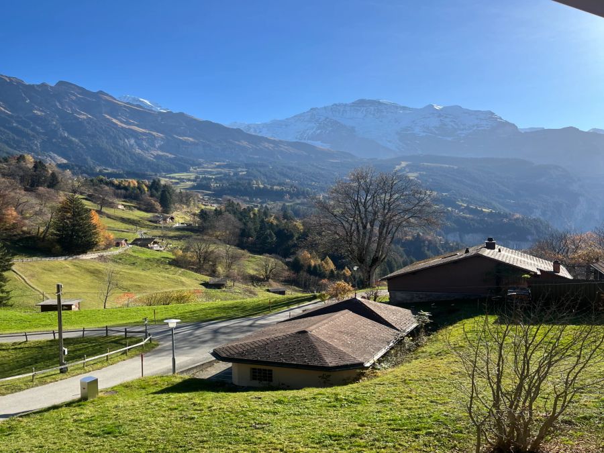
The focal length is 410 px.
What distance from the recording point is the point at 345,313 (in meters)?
23.0

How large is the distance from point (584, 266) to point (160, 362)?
144 feet

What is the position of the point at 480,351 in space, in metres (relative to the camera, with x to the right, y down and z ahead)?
(3.80, 2.68, 8.66)

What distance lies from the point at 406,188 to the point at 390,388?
34.7 metres

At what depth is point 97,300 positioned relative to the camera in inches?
2185

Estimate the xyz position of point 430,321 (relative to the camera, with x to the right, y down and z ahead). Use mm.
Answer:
(7813, 5752, 24688)

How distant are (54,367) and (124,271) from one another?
46.2m

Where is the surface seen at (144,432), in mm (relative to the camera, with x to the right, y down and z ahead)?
(-4390, 5747, 11328)

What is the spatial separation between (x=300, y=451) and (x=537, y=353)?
1088cm

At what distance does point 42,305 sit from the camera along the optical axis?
45.7 meters

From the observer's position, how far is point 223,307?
1692 inches

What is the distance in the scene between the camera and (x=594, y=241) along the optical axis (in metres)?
67.1

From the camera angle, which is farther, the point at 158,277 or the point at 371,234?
the point at 158,277

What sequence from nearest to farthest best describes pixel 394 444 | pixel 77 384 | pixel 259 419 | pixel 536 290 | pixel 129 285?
pixel 394 444, pixel 259 419, pixel 77 384, pixel 536 290, pixel 129 285

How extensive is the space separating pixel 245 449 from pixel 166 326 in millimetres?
28592

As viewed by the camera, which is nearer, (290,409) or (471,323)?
(290,409)

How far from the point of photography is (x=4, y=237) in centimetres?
7175

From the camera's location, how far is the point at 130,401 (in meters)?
15.2

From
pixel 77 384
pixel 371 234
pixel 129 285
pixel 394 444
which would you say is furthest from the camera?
pixel 129 285

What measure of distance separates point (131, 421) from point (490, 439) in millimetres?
10205

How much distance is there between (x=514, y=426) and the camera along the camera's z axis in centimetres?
720

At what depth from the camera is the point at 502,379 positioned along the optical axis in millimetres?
12594

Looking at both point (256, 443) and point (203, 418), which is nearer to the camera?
point (256, 443)
